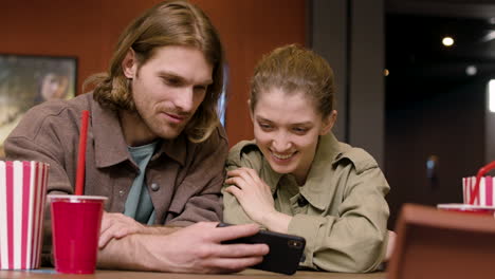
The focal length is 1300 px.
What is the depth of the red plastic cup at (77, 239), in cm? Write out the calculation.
Opposite edges: (77, 195), (77, 274)
Real span ≈ 12.8 cm
Span in pixels = 274 − 195 = 79 px
Distance from the camera = focal length × real span / span in pixels = 1300 × 12.8 / 79 = 210.6 cm
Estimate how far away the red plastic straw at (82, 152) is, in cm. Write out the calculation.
Opposite edges: (84, 110), (79, 195)
Real span ≈ 14.3 cm
Span in pixels = √((84 − 79)² + (195 − 110)²) = 85 px
Distance from the camera = focal length × real span / span in pixels = 1300 × 14.3 / 85 = 218.7 cm
